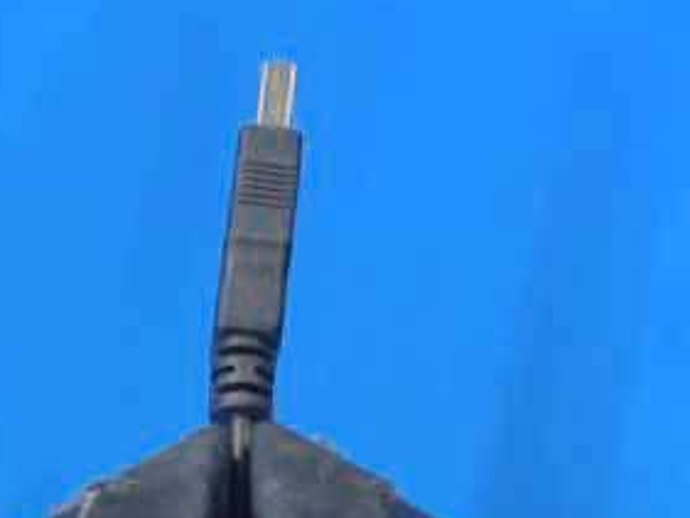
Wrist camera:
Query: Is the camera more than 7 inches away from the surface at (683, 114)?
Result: yes
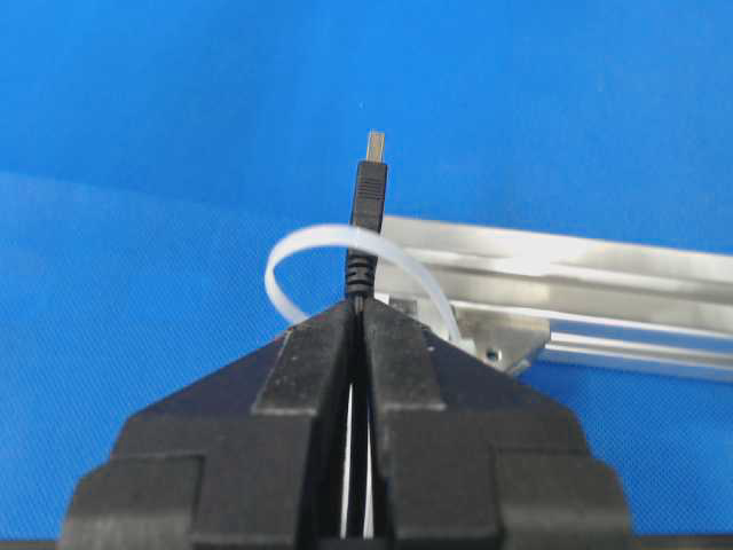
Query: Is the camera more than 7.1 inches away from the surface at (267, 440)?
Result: no
